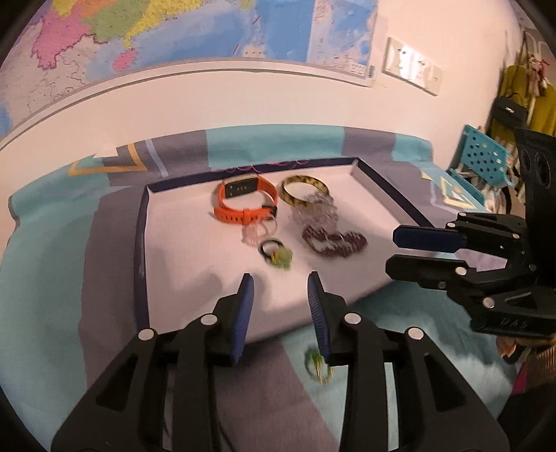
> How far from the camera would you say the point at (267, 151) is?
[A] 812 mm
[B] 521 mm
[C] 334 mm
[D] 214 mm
[C]
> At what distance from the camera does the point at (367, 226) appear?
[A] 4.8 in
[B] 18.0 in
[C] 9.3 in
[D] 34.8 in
[C]
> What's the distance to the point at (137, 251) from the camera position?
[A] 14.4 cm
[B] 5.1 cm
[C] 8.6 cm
[A]
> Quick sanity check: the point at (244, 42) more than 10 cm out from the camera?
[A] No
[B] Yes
[B]
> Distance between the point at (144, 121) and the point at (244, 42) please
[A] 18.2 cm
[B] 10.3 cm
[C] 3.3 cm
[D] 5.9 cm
[A]
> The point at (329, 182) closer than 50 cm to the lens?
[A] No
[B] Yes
[B]
